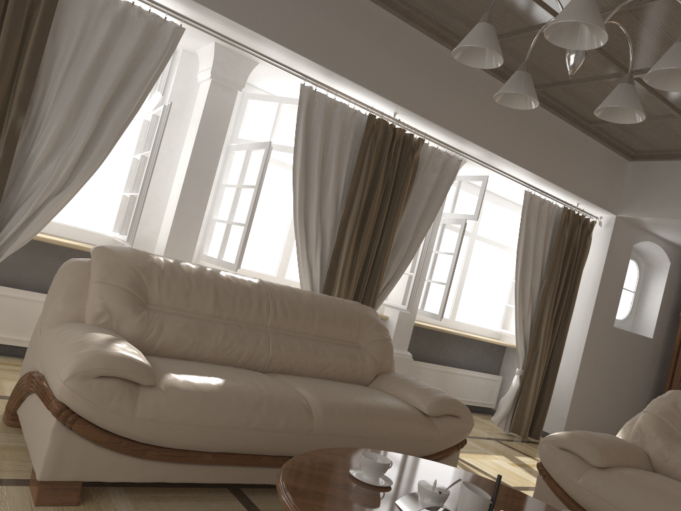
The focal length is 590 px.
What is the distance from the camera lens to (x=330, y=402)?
2.69m

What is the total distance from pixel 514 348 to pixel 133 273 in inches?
186

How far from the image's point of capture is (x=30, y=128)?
3.12 m

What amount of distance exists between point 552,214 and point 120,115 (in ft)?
12.9

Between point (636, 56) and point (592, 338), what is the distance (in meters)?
2.93

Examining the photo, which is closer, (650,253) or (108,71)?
(108,71)

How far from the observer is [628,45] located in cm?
373

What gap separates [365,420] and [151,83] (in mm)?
2224

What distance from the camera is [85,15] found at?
3.15 metres

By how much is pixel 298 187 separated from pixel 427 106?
1.16 meters

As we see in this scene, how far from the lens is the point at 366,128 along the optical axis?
416 centimetres

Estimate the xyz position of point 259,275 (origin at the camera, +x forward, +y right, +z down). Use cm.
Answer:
(483, -67, 17)

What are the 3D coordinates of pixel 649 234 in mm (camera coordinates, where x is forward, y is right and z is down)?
(6167, 3230, -219)

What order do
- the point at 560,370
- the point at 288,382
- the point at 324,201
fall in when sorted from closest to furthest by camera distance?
the point at 288,382 < the point at 324,201 < the point at 560,370

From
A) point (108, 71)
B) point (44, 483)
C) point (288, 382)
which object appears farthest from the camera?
point (108, 71)

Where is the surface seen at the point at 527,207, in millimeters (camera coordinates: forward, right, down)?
(5291, 1673, -433)

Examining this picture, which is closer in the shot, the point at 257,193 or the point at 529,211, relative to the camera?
the point at 257,193

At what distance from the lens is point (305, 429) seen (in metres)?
2.55

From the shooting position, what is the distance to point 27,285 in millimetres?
3795

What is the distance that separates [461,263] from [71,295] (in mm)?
4290

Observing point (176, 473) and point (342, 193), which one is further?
point (342, 193)

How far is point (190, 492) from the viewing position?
2445 mm

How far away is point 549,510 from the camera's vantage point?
2.15 metres
